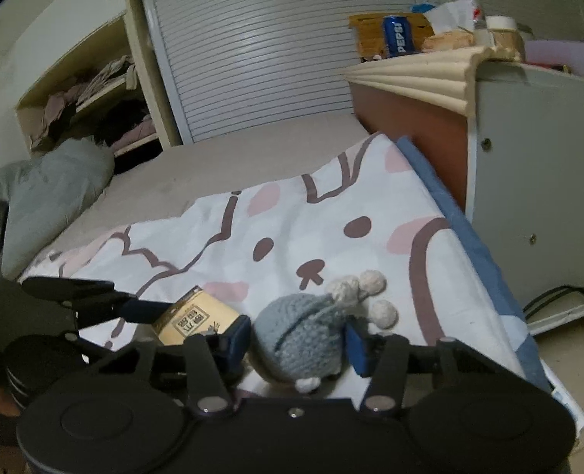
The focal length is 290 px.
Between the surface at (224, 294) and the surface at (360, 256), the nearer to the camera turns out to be the surface at (360, 256).
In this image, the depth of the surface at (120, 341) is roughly 21.7 centimeters.
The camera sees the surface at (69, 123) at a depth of 87.9 centimeters.
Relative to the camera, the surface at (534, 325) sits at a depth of 21.2 centimeters.
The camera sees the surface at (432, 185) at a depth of 20.3 centimeters.
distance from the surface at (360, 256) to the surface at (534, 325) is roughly 22.3 centimeters
